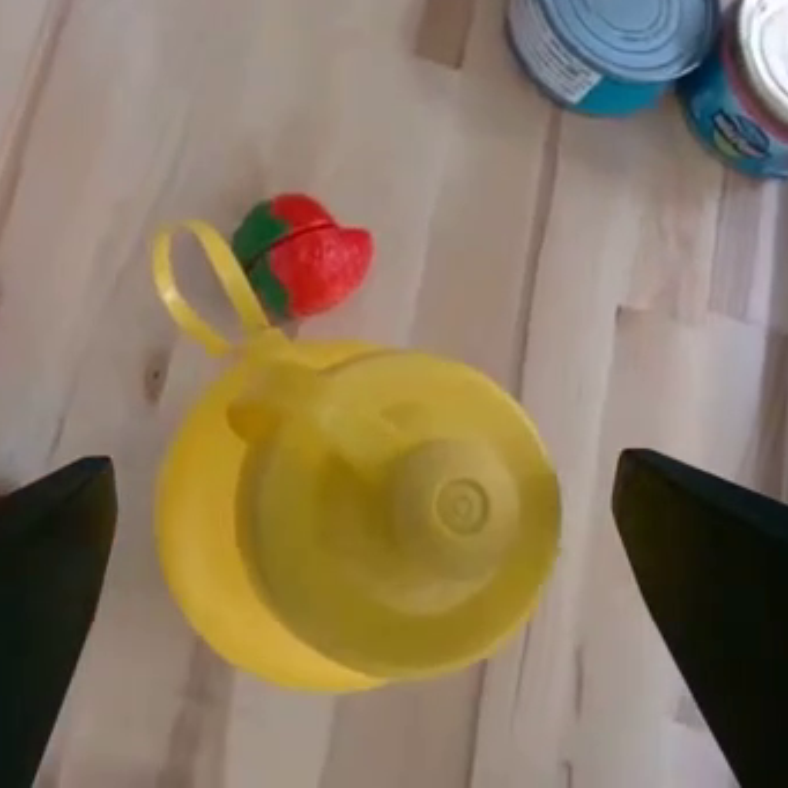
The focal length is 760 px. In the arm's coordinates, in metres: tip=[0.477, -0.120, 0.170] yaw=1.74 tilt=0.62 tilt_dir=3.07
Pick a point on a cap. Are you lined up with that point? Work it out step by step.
Cap: at (433, 500)
Going straight down, the gripper lands at: (386, 495)
Gap right in the picture ≈ 0.001 m
Gap up in the picture ≈ -0.002 m
Picture right, in the arm's axes = (cos(yaw), sin(yaw)) = (cos(1.74), sin(1.74)) = (-0.168, 0.986)
Picture up, in the arm's axes = (-sin(yaw), cos(yaw)) = (-0.986, -0.168)
Move = gap right * picture right + gap up * picture up = 0.001 * (-0.168, 0.986) + (-0.002) * (-0.986, -0.168) = (0.002, 0.001) m
Target = tip + move = (0.477, -0.120) + (0.002, 0.001) = (0.479, -0.119) m
Length of the move = sqrt(0.002^2 + 0.001^2) = 0.002 m
Lined up (within 0.02 m)? 0.002 < 0.02, so yes
